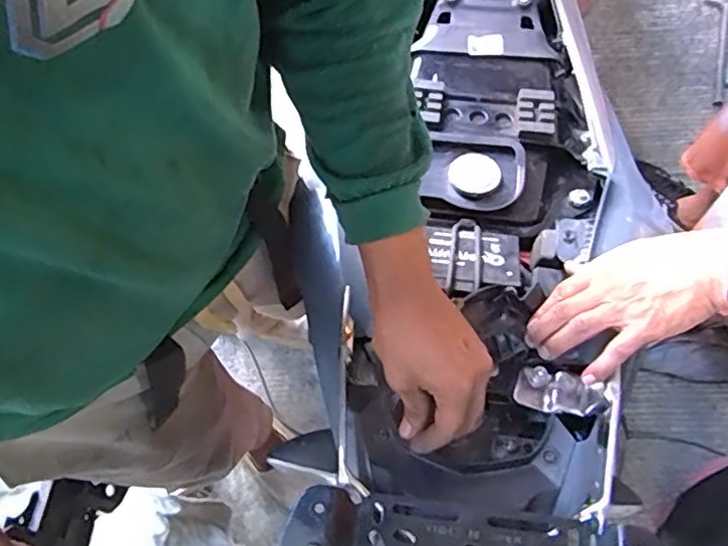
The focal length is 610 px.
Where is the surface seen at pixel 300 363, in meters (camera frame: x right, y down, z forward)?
(-0.146, 0.210, 1.412)

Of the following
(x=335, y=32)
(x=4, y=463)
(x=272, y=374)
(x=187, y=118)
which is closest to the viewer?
(x=187, y=118)

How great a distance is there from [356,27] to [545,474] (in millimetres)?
371

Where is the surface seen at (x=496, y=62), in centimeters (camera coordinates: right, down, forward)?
(16.3, -25.9, 76.0)

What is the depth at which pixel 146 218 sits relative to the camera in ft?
1.00

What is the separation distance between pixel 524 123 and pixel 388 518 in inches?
18.04

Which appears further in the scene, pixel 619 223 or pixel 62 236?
pixel 619 223

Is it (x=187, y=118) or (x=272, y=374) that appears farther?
(x=272, y=374)

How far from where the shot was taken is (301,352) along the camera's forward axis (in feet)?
4.64

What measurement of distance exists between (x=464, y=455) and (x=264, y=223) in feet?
0.85

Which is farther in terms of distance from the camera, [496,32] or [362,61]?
[496,32]

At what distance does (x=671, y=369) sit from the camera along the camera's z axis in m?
1.35

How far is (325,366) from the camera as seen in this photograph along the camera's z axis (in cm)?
55.1

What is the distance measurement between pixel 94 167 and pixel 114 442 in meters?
0.37

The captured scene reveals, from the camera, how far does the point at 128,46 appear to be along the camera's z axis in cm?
22.5

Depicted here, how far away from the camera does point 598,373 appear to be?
0.49 m

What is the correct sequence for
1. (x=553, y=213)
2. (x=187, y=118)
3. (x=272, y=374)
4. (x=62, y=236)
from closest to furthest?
(x=62, y=236) → (x=187, y=118) → (x=553, y=213) → (x=272, y=374)

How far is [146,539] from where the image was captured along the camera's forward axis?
40.81 inches

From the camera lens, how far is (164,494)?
106.5 centimetres

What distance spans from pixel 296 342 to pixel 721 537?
2.908ft

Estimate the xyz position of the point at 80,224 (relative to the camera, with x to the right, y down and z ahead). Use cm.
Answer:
(-12.6, -2.2, 26.9)

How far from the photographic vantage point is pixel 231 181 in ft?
1.24

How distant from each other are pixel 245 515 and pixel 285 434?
18.8 centimetres
